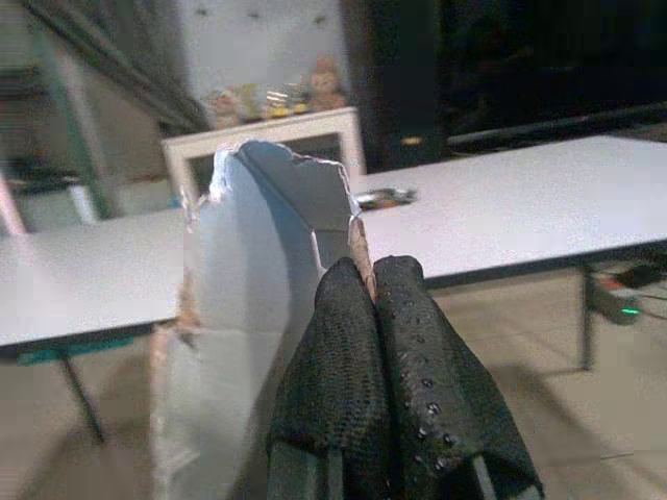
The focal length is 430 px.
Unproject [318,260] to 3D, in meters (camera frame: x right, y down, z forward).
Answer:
(-0.006, 0.003, 0.132)

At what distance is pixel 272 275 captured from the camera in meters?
0.123

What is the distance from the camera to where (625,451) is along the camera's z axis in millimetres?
922

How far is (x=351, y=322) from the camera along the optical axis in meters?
0.068

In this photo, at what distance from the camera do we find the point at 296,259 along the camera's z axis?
0.426 ft

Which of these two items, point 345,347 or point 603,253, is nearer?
point 345,347

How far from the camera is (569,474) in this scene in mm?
896

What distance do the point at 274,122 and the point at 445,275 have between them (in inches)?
44.91

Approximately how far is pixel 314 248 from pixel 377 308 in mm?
61

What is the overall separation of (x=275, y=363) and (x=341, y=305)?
43 mm

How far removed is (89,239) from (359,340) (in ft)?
3.307

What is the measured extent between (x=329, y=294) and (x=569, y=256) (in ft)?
1.460

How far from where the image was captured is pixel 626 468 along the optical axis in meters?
0.889

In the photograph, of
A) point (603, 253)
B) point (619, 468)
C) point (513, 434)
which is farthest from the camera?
point (619, 468)

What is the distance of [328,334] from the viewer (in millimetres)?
67

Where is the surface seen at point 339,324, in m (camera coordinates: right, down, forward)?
(0.000, 0.012, 0.069)

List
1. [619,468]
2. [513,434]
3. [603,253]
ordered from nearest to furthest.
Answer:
1. [513,434]
2. [603,253]
3. [619,468]

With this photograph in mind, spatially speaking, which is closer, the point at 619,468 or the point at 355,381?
the point at 355,381

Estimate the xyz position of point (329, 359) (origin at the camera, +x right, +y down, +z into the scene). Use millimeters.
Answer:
(-1, 16, 63)

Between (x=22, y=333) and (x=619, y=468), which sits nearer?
(x=22, y=333)

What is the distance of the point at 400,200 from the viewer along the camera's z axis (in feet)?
2.594

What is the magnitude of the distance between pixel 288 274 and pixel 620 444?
1.122 meters

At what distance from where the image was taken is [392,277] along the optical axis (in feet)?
0.268
